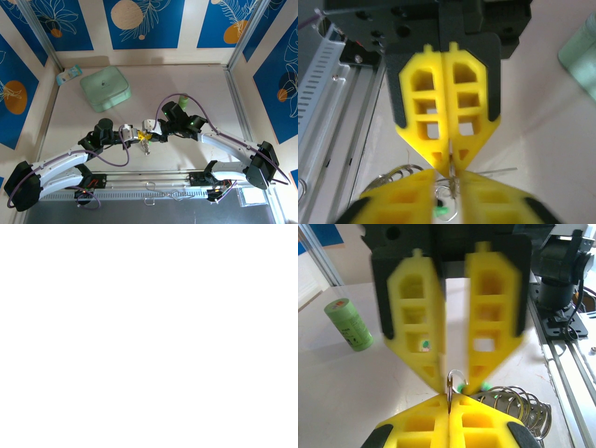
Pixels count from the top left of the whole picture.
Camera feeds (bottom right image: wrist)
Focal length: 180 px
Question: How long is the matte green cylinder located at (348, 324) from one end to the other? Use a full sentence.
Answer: The overall length of the matte green cylinder located at (348, 324) works out to 11.6 cm.

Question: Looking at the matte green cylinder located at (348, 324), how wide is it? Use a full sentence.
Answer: The matte green cylinder located at (348, 324) is roughly 5.1 cm across.

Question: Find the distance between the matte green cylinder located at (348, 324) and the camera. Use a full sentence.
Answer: The matte green cylinder located at (348, 324) sits 35.6 cm from the camera.

